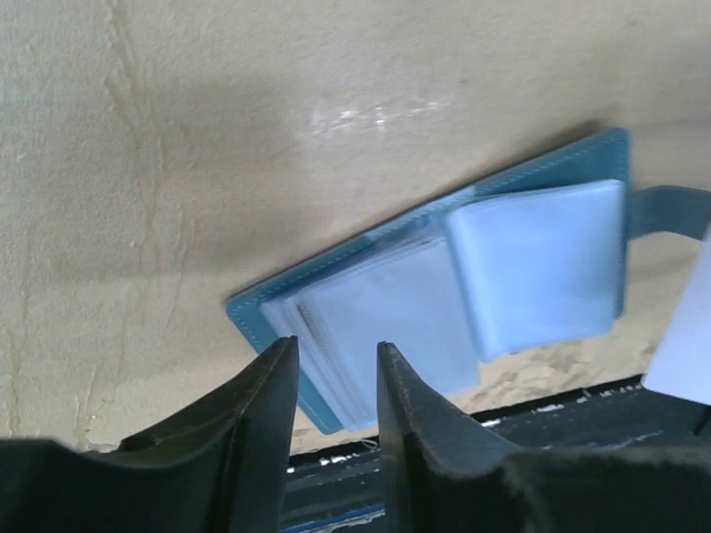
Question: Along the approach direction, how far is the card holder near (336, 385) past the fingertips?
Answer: 18 millimeters

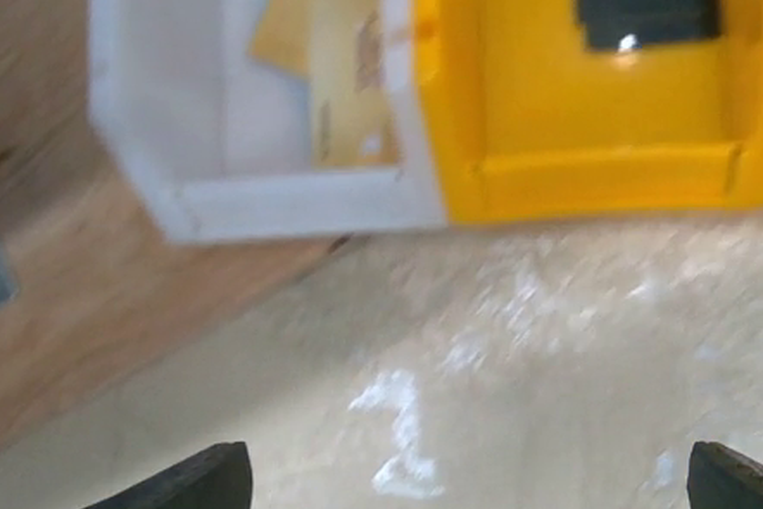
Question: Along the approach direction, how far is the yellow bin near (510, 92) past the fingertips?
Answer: 209 millimeters

